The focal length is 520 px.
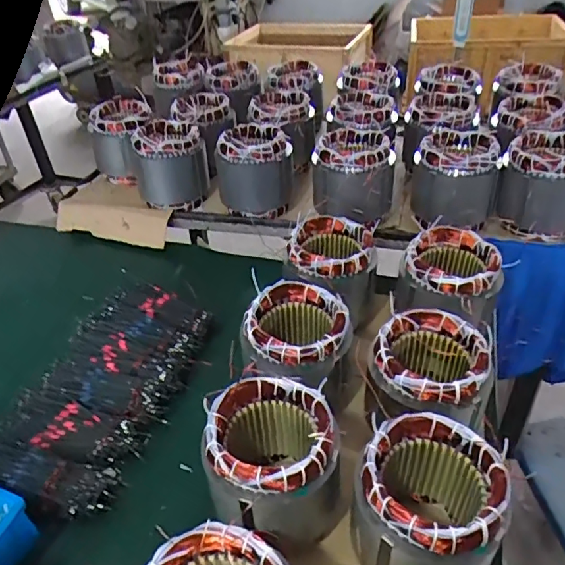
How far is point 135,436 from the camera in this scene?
0.75 metres

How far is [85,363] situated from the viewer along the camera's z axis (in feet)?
2.76

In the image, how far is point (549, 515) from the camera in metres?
1.34

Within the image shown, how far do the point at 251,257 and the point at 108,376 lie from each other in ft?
1.39

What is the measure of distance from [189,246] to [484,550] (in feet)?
2.77

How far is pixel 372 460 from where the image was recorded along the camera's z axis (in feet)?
1.76

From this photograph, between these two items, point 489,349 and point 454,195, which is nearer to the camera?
point 489,349

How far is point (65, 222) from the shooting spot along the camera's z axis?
123.6 cm

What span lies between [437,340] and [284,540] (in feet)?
1.07

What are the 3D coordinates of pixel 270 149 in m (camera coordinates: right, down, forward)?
(-0.024, -0.264, 1.030)

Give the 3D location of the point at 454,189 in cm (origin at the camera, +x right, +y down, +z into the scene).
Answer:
(32.6, -17.5, 98.8)

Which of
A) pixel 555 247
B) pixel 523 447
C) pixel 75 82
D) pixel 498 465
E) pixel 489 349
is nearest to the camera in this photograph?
pixel 498 465

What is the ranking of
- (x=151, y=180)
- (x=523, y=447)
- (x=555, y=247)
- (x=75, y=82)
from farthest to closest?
1. (x=75, y=82)
2. (x=523, y=447)
3. (x=151, y=180)
4. (x=555, y=247)

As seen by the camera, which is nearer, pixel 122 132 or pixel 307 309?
pixel 307 309

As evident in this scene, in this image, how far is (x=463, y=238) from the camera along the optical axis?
0.86 meters

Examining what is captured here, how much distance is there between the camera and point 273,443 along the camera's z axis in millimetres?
688

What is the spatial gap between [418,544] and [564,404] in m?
1.41

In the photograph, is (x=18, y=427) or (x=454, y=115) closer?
(x=18, y=427)

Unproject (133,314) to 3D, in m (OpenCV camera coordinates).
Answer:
(-0.266, 0.057, 0.929)

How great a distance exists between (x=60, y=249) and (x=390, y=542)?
3.153 ft

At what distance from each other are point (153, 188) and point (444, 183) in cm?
62.3

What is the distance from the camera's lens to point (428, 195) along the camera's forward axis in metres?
1.04

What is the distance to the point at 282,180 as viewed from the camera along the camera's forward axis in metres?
1.10
